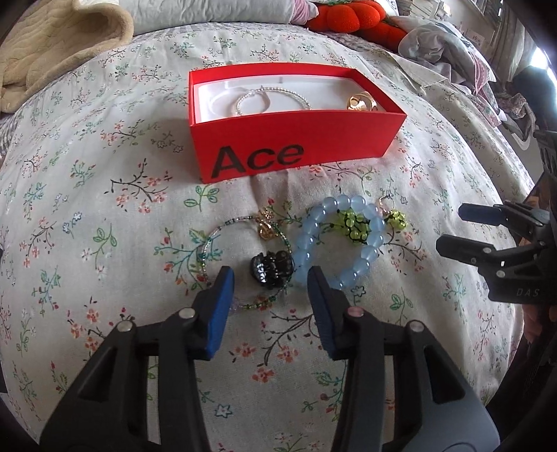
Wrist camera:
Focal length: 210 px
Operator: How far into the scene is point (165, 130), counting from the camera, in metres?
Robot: That's 0.18 m.
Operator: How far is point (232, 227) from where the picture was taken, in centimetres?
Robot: About 14 cm from the camera.
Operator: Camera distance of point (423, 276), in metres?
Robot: That's 0.13 m.
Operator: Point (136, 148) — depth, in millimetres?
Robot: Approximately 164 mm.
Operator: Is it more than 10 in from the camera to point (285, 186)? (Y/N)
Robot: N
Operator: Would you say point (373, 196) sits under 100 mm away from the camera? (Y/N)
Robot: N
